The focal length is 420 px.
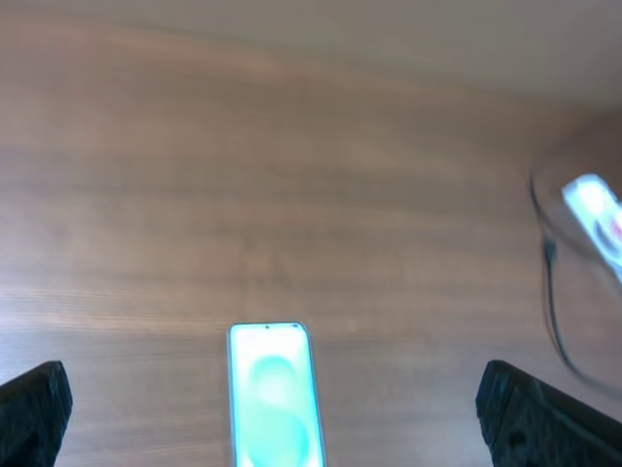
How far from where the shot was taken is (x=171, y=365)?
33.7cm

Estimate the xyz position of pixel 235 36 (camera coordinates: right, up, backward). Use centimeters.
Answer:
(-9.9, 25.6, -53.9)

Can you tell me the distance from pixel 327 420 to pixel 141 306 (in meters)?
0.185

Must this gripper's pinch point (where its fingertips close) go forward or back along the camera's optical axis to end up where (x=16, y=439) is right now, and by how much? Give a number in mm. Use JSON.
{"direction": "back", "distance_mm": 23}

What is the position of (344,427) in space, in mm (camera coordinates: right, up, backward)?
(27, -164, -357)

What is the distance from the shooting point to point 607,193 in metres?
0.584

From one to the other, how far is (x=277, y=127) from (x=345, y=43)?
0.557 ft

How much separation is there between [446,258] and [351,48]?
12.29 inches

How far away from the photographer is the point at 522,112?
0.673m

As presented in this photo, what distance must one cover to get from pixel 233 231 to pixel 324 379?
164 millimetres

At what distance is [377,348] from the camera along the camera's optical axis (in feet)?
1.320

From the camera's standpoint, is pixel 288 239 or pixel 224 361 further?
pixel 288 239

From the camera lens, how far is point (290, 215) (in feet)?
1.466

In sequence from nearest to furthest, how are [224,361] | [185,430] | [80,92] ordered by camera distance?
[185,430] < [224,361] < [80,92]

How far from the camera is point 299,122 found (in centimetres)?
51.9

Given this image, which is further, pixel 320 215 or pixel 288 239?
pixel 320 215

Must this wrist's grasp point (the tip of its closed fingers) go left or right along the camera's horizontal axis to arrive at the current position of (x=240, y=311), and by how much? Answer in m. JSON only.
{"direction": "left", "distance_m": 0.056}

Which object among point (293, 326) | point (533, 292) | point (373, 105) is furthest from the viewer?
point (373, 105)

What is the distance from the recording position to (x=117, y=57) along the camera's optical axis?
1.578 feet

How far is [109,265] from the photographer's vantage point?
361 mm

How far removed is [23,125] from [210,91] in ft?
0.673

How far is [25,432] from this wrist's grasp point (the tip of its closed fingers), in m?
0.050

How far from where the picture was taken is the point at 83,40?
0.479 m

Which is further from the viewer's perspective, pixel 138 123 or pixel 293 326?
pixel 138 123

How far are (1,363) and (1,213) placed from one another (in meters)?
0.136

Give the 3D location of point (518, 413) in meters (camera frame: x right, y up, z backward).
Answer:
(0.040, -0.035, -0.084)

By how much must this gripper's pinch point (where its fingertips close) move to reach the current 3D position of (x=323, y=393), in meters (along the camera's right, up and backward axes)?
(0.019, -0.105, -0.270)
